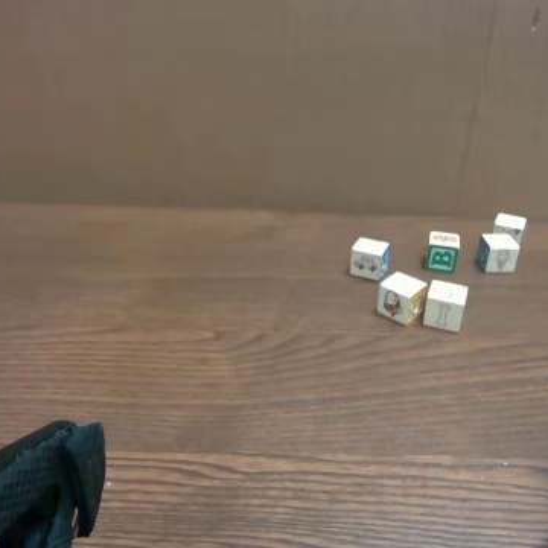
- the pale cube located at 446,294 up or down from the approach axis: down
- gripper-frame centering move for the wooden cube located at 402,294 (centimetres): 6.4 right / 11.9 down
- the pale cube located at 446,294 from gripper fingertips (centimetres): 32.6
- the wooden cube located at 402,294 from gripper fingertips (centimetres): 31.6
